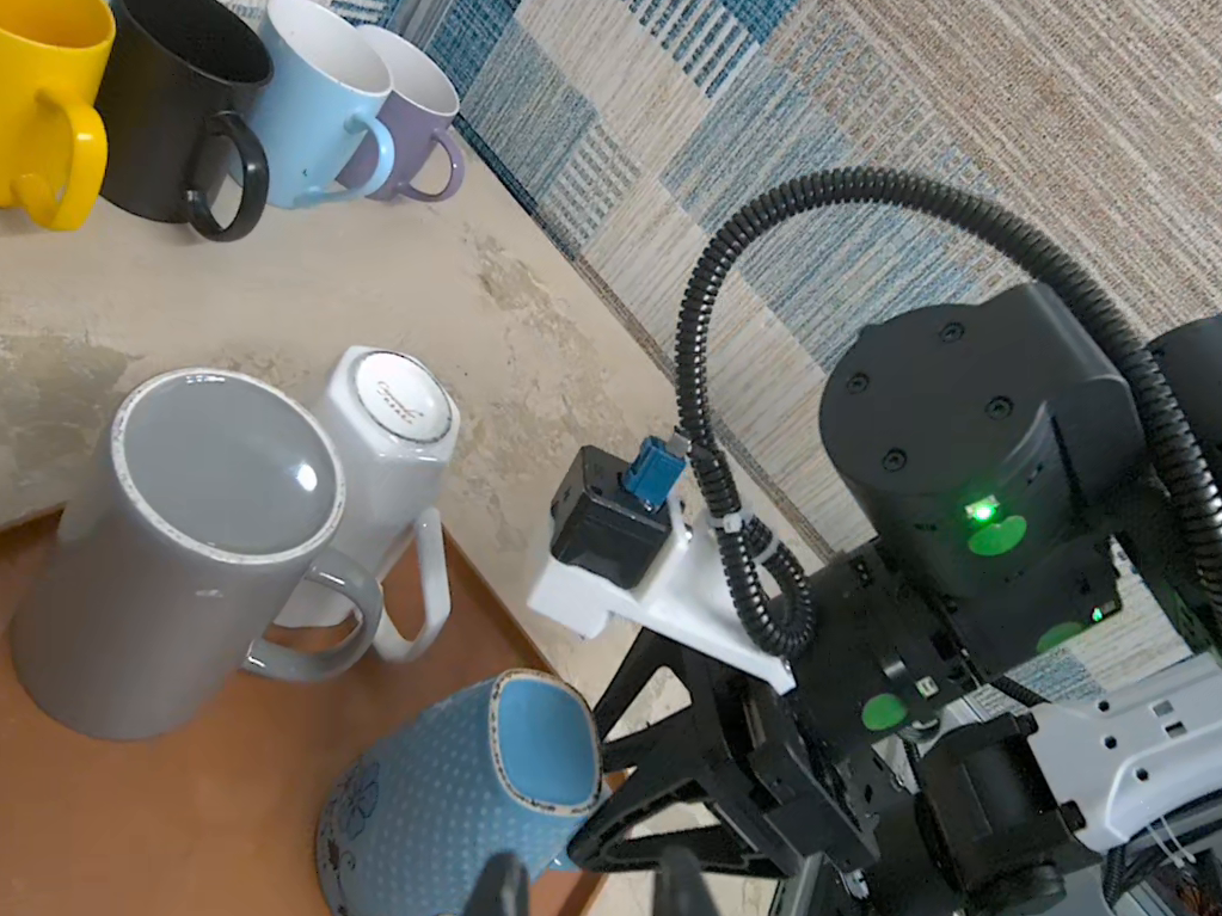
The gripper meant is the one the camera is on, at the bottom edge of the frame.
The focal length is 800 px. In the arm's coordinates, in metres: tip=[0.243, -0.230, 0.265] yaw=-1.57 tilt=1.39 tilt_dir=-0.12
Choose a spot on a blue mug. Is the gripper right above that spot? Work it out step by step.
Blue mug: at (481, 782)
Where the gripper would land: (592, 901)
Error right in the picture ≈ 0.063 m (measured parallel to the ground, though from here the point appears left of the landing spot)
Error up in the picture ≈ 0.105 m
Picture right, in the arm's axes = (cos(yaw), sin(yaw)) = (cos(-1.57), sin(-1.57)) = (0.001, -1.000)
Picture up, in the arm's axes = (-sin(yaw), cos(yaw)) = (1.000, 0.001)
Move = error right × picture right + error up × picture up = 0.063 × (0.001, -1.000) + 0.105 × (1.000, 0.001) = (0.105, -0.063) m
New position = tip + move = (0.243, -0.230) + (0.105, -0.063) = (0.348, -0.293) m
Distance to move = √(0.105² + (-0.063)²) = 0.122 m
Lined up (within 0.02 m)? 0.122 ≥ 0.02, so no
